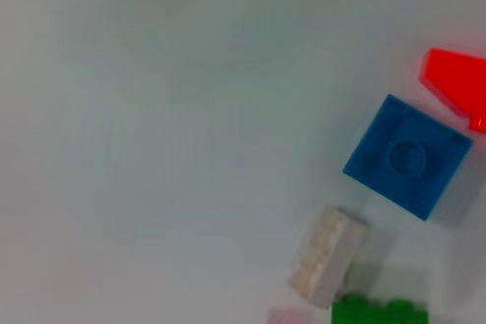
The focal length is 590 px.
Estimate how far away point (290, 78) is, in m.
0.223
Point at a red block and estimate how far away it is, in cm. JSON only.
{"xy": [481, 89], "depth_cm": 20.2}
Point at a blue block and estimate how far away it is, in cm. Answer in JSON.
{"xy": [408, 157], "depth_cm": 20.6}
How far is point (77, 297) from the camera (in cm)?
22.7
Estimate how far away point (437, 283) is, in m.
0.207
